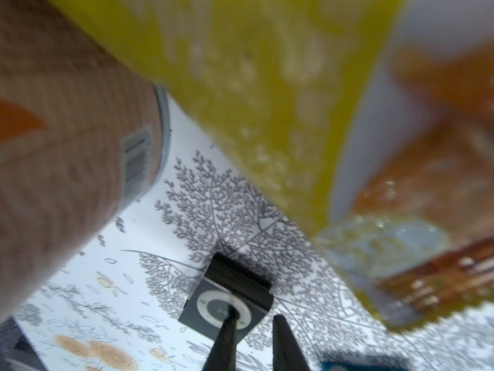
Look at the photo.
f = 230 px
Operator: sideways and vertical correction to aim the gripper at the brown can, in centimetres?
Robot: left 3.4; up 7.9
